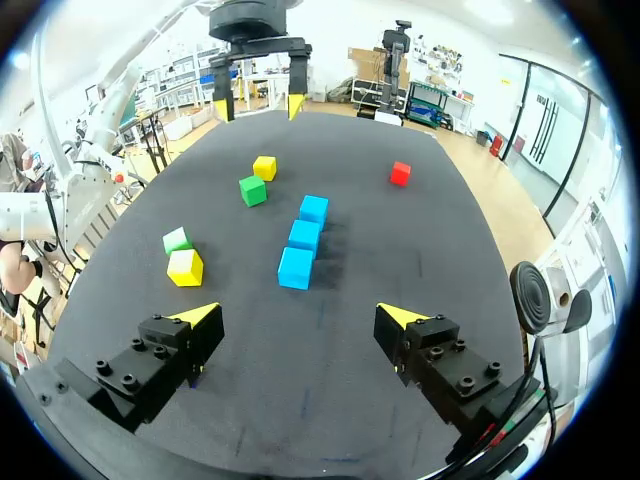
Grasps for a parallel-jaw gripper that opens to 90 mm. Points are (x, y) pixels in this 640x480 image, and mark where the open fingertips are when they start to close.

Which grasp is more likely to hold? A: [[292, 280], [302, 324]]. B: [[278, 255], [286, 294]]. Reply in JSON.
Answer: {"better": "B", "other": "finger_hits_object"}

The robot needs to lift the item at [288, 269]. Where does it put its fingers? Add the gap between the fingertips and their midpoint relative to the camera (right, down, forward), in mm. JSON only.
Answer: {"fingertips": [[272, 269], [321, 277]], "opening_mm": 52, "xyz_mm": [-10, 43, 218]}

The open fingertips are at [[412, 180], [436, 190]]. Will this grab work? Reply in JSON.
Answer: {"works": false, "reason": "misses"}

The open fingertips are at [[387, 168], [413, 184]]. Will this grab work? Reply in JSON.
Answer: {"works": true}

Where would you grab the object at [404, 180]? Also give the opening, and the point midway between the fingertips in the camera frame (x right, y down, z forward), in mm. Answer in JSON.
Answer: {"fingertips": [[386, 172], [411, 182]], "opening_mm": 51, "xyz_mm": [169, -100, 350]}

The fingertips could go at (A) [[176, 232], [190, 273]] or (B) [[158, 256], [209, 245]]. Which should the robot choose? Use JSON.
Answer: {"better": "B", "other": "finger_hits_object"}

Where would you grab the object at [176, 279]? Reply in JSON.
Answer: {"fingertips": [[163, 276], [213, 250]]}

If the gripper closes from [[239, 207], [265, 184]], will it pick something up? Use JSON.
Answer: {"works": true}

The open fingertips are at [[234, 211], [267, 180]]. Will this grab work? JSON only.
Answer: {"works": true}

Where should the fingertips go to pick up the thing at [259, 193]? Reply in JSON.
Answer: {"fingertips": [[237, 201], [269, 188]]}

